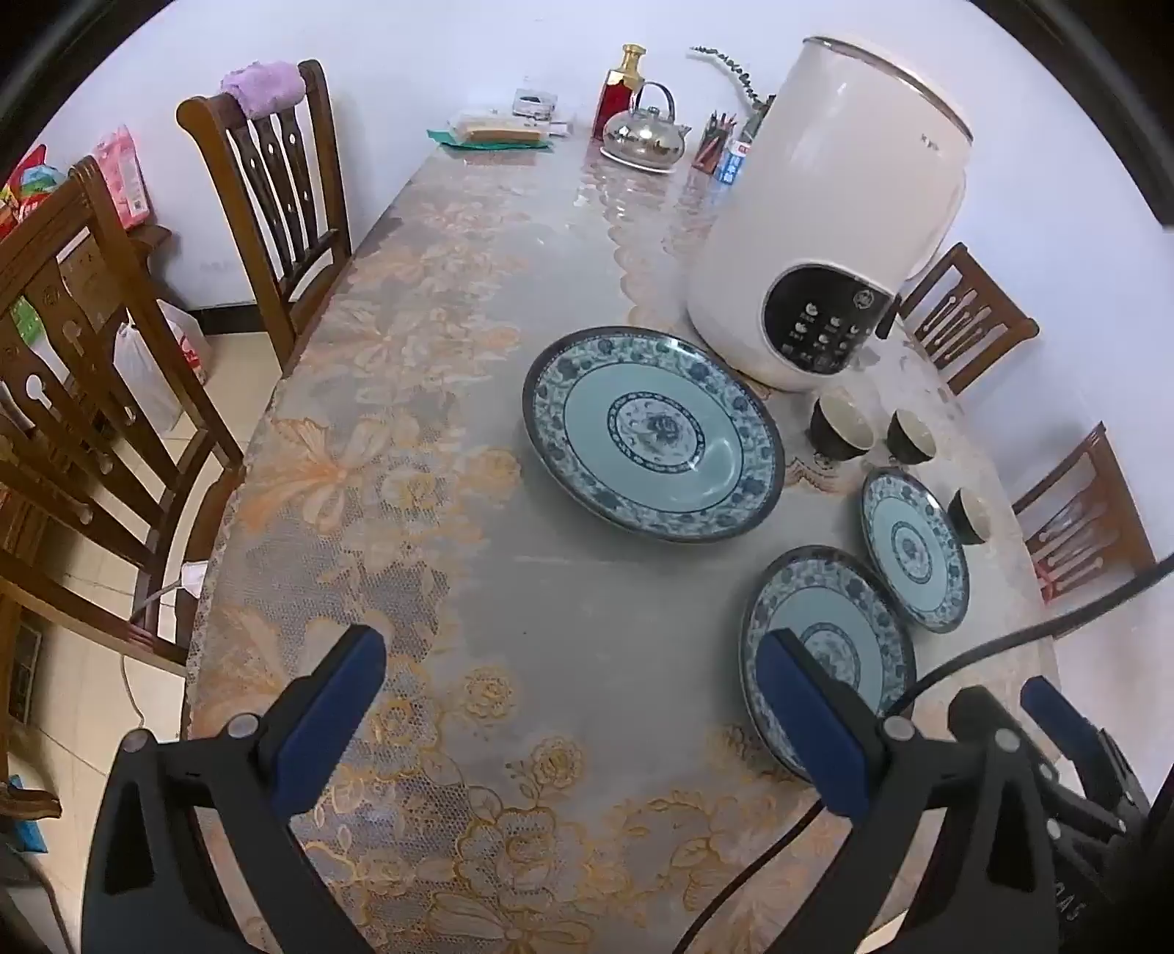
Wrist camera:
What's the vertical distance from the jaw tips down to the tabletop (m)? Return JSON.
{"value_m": 0.082}
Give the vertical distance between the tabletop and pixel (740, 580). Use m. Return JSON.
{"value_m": 0.000}
